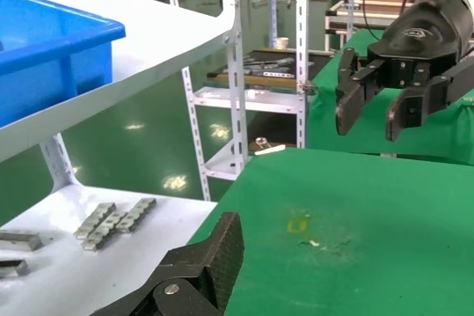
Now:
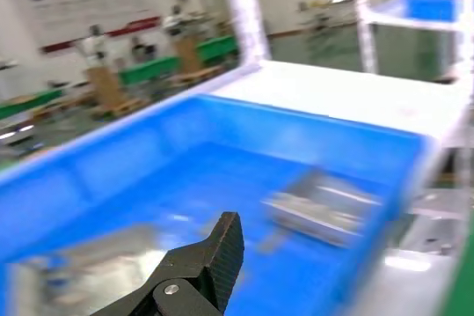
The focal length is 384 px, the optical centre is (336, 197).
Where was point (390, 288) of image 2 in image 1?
[164, 239]
